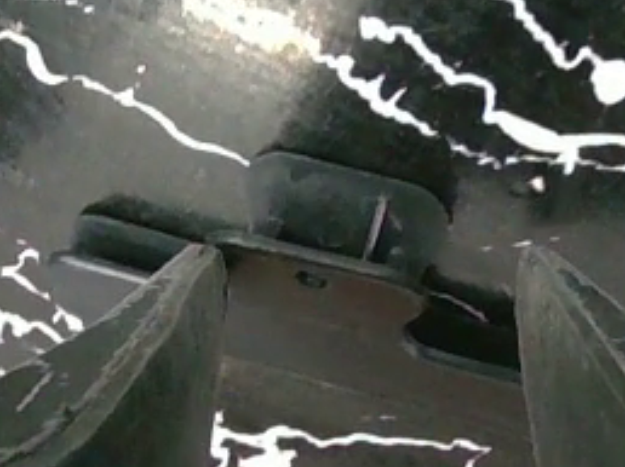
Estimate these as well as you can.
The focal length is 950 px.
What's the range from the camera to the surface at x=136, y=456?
9.6 cm
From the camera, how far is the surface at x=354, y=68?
15.3 cm
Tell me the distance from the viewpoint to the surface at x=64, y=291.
19.4 cm
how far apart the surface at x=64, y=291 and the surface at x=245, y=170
5.0 cm
